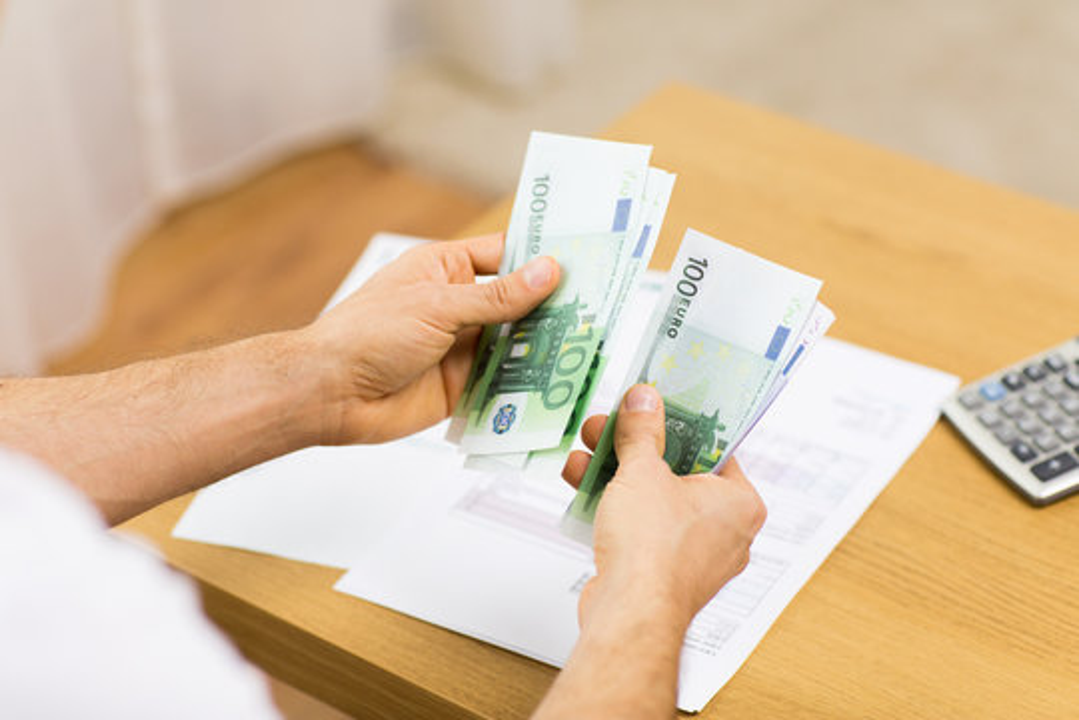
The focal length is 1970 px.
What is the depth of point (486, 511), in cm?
88.6
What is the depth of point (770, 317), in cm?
81.7
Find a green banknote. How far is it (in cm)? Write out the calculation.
Position in the image: (708, 359)
Edge pixels: (588, 539), (772, 263)
Span in the image = sqrt((772 - 588)**2 + (539 - 263)**2) = 332 px
Real span ~ 13.9 cm
Depth = focal length * real span / span in the image = 1970 * 13.9 / 332 = 82.5 cm
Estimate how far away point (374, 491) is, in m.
0.900
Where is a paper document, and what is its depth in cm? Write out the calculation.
Position in the image: (542, 573)
Edge pixels: (344, 591), (950, 393)
Span in the image = sqrt((950 - 344)**2 + (591 - 393)**2) = 638 px
Real span ~ 28.2 cm
Depth = focal length * real span / span in the image = 1970 * 28.2 / 638 = 87.1 cm
